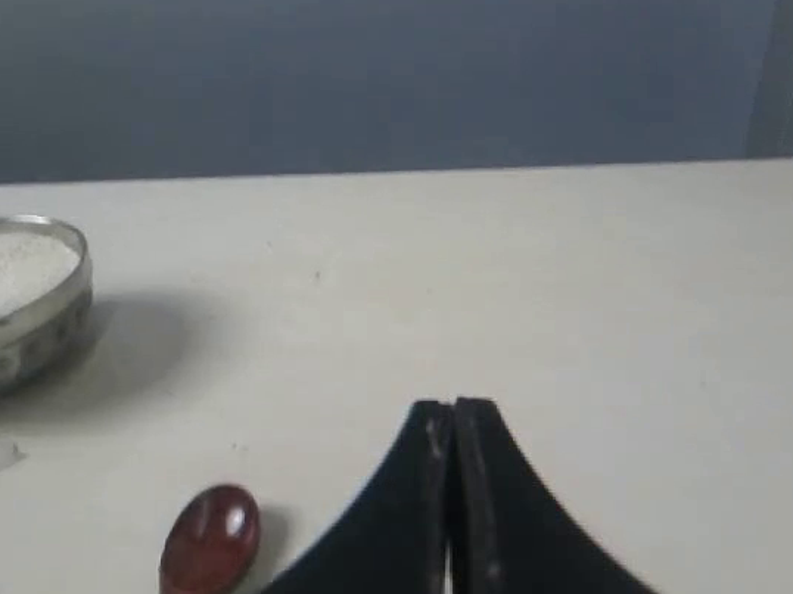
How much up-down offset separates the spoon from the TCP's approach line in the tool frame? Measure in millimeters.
Moving 154 millimeters down aligns it.
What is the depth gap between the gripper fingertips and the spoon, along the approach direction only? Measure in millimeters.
Looks like 150 millimeters.
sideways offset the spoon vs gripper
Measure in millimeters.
103 millimeters to the left, approximately.
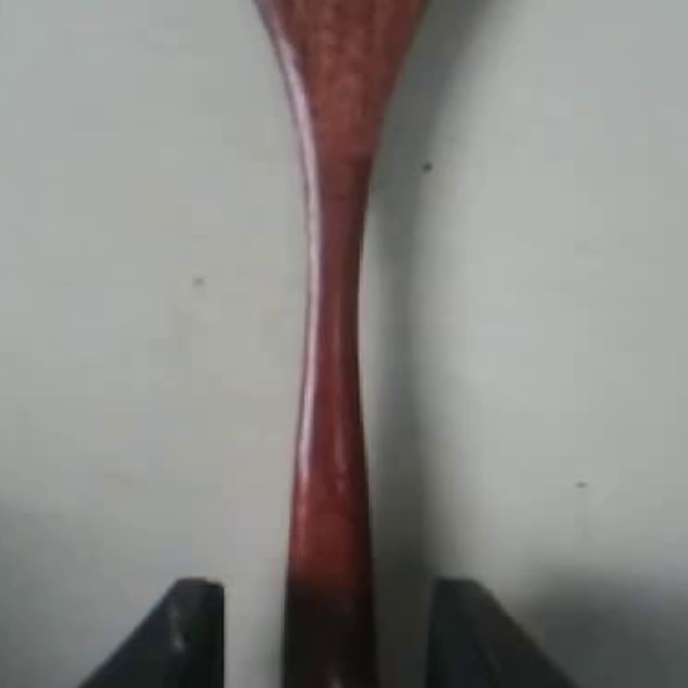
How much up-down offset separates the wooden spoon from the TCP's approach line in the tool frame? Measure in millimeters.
Moving 74 millimeters up aligns it.
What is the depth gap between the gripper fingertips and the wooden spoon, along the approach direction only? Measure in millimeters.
Looks like 28 millimeters.
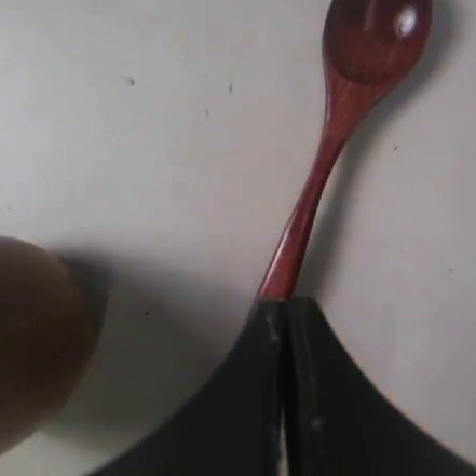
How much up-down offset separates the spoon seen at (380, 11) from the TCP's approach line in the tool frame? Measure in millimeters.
Moving 66 millimeters up aligns it.
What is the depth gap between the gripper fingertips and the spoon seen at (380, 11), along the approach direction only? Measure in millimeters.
Looks like 114 millimeters.
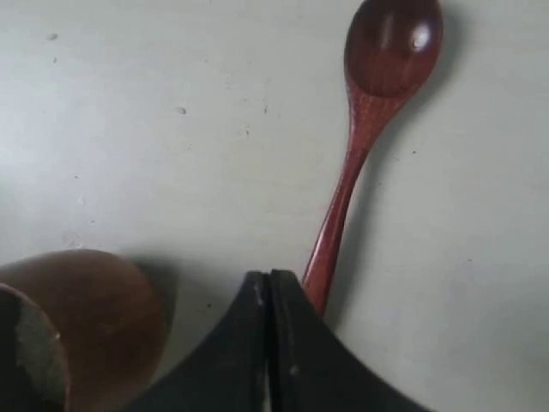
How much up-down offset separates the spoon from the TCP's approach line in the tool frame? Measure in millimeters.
Moving 70 millimeters up aligns it.
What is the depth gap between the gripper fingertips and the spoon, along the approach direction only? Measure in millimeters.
Looks like 90 millimeters.
